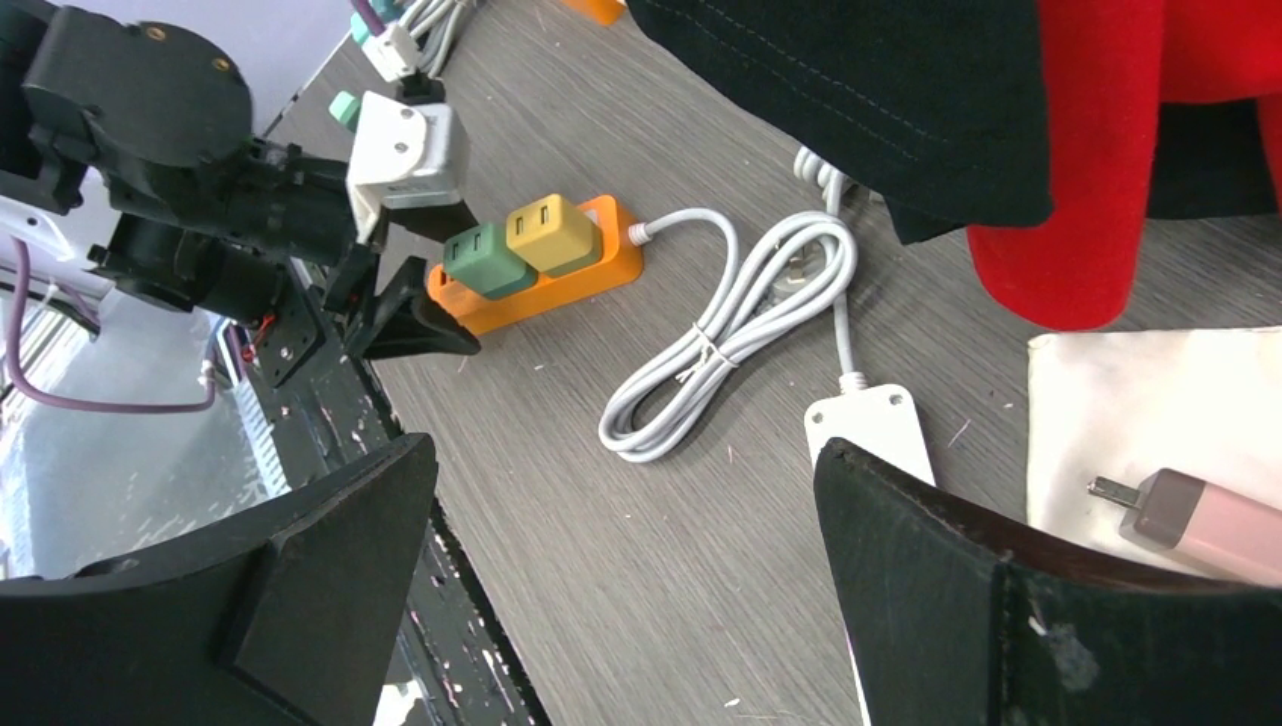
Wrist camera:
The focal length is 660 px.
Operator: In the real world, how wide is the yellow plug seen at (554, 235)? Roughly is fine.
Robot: The yellow plug seen at (554, 235): about 49 millimeters.
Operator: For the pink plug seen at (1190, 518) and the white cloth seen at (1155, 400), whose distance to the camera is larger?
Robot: Probably the white cloth.
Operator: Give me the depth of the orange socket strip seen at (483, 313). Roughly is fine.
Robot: 449 millimeters, roughly.
